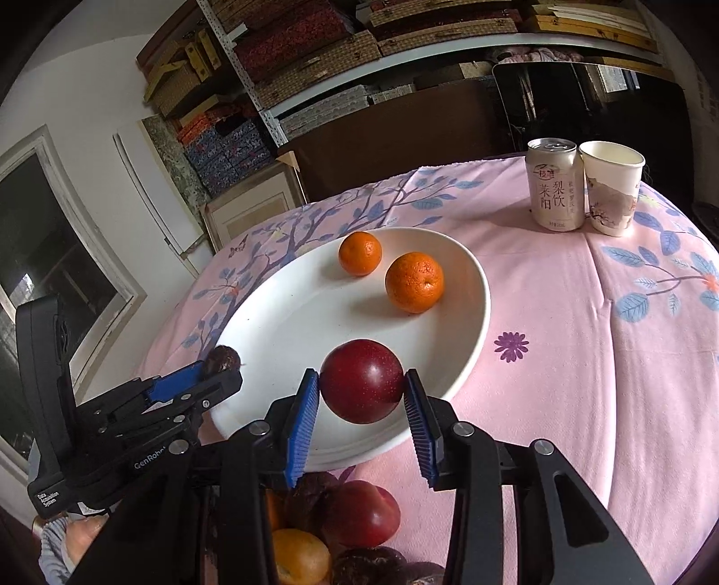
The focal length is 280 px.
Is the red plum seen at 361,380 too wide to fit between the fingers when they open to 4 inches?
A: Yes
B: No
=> B
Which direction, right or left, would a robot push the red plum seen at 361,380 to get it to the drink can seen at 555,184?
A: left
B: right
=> B
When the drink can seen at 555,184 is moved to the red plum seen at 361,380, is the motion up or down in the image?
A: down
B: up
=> A
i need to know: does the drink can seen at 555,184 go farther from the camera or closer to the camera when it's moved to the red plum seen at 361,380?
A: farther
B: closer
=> B
